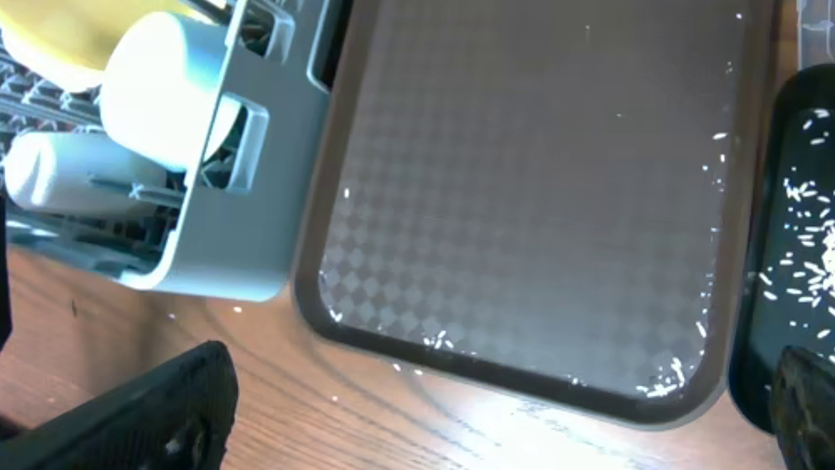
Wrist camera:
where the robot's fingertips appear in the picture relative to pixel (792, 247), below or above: below
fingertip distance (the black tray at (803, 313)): 25.7 cm
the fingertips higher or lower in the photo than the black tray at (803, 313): lower
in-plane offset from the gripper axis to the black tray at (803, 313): 16.4 cm right and 10.8 cm down
